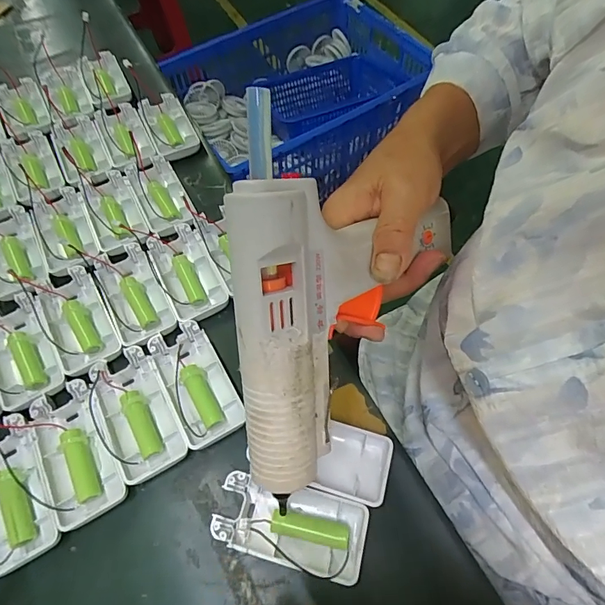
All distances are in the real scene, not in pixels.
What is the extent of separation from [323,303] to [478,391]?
0.09m

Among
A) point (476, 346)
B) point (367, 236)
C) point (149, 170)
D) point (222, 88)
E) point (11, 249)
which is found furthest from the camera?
point (222, 88)

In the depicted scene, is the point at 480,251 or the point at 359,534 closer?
the point at 480,251

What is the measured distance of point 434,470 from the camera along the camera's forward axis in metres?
0.32

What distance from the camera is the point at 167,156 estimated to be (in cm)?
41.1

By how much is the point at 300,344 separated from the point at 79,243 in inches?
10.25

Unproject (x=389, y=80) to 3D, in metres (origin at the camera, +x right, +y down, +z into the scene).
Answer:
(0.243, -0.619, 1.153)

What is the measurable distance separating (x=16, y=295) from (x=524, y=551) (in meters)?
0.42

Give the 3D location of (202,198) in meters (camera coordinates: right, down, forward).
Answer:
(-0.098, -0.101, 0.403)

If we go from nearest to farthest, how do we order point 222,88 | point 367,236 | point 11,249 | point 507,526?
point 367,236 → point 507,526 → point 11,249 → point 222,88

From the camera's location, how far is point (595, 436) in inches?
7.20

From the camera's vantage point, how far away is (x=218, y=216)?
37.9 centimetres

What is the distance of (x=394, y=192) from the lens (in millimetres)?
238

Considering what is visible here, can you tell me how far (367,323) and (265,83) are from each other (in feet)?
3.46

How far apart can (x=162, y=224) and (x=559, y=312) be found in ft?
1.03

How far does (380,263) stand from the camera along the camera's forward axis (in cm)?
23.7

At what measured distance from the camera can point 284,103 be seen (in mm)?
1146

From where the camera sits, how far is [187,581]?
259 millimetres

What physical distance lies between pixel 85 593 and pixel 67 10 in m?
0.65

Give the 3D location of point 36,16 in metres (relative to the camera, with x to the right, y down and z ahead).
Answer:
(-0.343, -0.369, 0.533)

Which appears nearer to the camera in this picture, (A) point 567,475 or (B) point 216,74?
(A) point 567,475

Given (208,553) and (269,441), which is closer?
(269,441)

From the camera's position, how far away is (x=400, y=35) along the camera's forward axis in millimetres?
1050
